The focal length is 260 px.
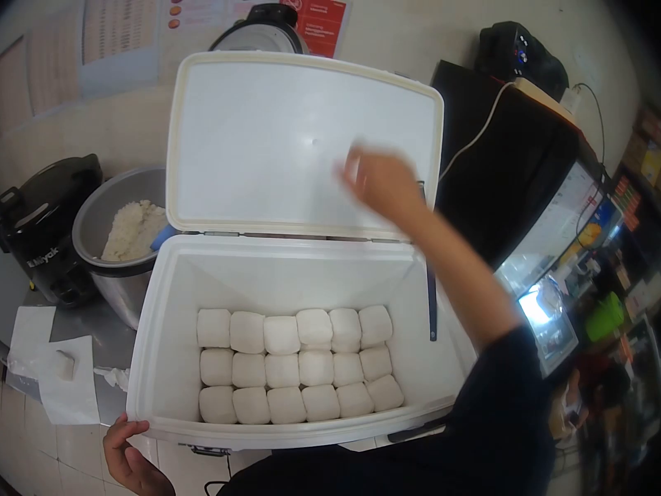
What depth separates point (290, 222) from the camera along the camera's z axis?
411 millimetres

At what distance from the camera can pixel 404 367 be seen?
1.562ft

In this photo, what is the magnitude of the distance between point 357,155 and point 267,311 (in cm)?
35.4

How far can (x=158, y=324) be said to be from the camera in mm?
275

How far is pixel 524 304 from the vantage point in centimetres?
207.2

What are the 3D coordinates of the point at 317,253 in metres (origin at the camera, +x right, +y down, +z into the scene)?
(-0.023, 0.010, 0.453)

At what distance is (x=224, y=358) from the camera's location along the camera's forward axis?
1.492ft

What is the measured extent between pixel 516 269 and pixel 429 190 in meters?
0.76

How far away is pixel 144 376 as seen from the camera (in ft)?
0.71

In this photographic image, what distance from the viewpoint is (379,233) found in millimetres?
459

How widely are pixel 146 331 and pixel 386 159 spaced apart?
1.195 feet

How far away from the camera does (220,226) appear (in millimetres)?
393

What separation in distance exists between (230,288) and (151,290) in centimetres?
17.1

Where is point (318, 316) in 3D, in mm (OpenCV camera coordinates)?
(-25, 140, 512)

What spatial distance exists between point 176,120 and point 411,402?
0.68 m

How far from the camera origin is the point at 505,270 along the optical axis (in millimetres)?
914

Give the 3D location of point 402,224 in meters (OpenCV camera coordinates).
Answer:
(0.083, -0.026, 0.283)
